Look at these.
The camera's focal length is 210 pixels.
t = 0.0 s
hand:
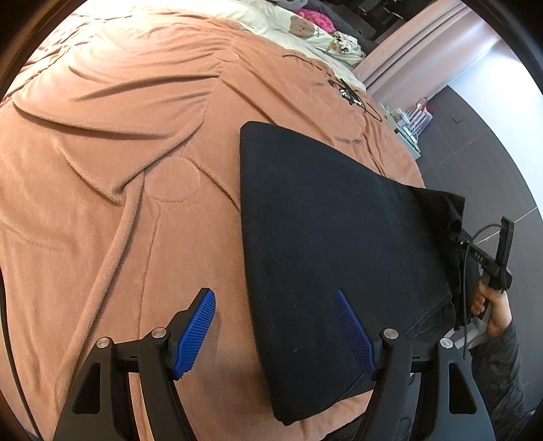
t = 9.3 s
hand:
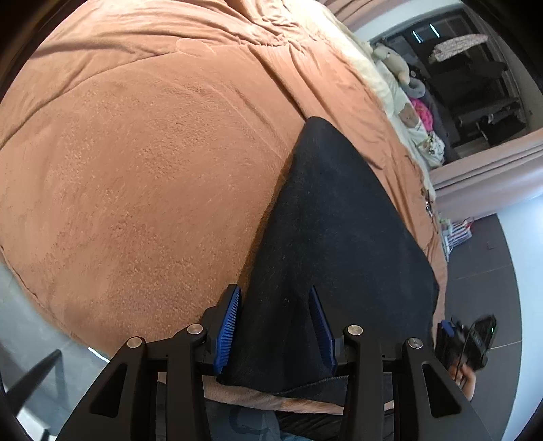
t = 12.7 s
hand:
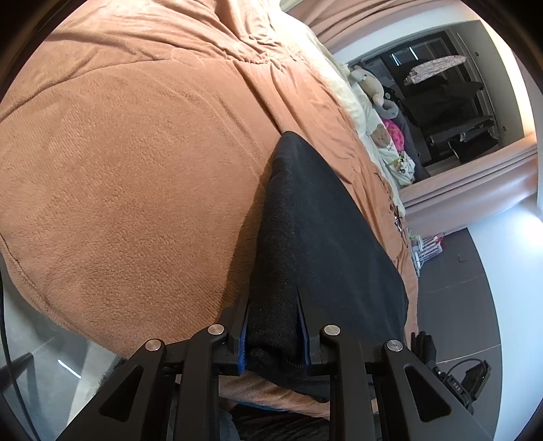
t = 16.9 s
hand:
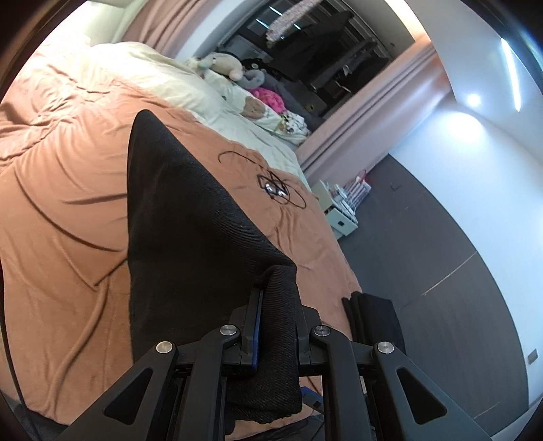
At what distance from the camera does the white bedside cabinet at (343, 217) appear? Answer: 159.7 cm
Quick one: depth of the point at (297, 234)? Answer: 72.2 cm
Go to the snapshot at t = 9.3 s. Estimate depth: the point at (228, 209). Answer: 13.8 cm
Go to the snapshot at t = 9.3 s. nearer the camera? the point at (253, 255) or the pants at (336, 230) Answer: The point at (253, 255)
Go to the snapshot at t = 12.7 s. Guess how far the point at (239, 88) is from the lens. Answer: 24.0 cm
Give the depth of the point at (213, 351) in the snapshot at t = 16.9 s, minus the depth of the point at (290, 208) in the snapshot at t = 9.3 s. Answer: -9.3 cm
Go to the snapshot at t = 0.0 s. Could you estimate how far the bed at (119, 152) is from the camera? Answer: 13.4 cm
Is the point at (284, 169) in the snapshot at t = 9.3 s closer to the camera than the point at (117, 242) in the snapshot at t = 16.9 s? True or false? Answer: True
